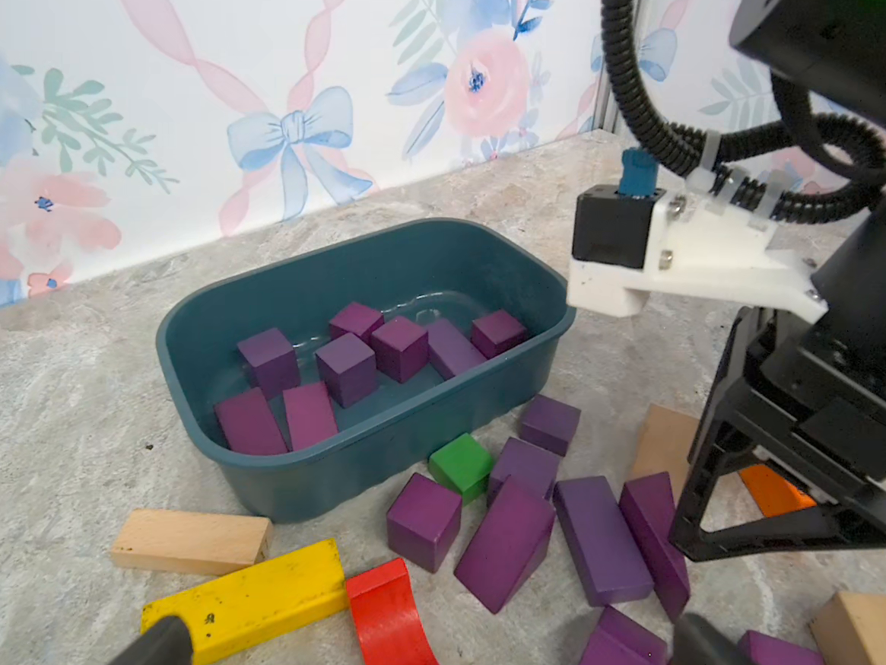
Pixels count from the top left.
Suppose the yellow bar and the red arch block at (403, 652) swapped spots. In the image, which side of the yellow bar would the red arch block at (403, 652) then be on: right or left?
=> left
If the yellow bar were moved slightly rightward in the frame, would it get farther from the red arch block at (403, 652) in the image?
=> no
